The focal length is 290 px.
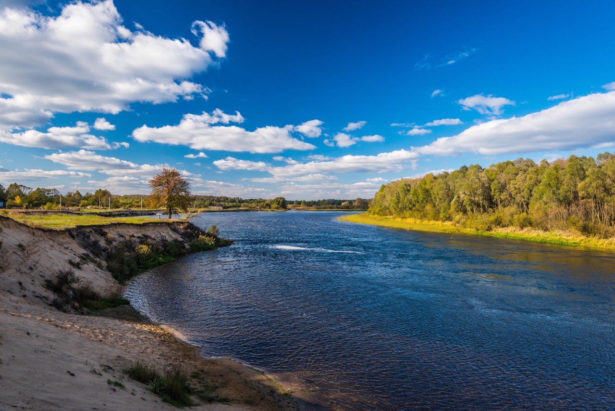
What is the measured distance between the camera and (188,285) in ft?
72.7

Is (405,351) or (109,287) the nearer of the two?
(405,351)

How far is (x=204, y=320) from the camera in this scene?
50.5 feet

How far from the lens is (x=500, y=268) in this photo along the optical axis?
30.4 m

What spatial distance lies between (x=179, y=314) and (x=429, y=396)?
1280 centimetres

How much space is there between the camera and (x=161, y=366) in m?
9.75

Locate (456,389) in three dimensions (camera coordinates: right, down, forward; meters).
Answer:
(5.13, 6.31, 10.10)

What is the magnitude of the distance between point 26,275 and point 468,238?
205 feet

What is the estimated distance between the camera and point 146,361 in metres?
9.80

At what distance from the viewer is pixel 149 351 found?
10953 millimetres

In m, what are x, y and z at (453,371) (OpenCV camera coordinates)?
(5.56, 6.33, 11.20)

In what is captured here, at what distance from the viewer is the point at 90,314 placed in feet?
46.3

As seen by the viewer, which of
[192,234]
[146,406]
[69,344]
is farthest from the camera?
[192,234]

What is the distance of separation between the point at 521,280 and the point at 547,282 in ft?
6.23

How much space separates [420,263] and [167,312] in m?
26.4

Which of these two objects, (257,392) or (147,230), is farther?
(147,230)

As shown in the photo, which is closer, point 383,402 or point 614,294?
point 383,402

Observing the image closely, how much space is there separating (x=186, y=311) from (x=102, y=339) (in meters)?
5.96

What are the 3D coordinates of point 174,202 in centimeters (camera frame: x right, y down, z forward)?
(-2292, -54, 5047)

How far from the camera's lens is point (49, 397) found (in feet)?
18.1

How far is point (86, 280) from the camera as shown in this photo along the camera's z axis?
58.5 ft

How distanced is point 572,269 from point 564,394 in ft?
86.8

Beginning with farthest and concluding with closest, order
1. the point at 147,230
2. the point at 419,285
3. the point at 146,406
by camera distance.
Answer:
the point at 147,230 > the point at 419,285 > the point at 146,406
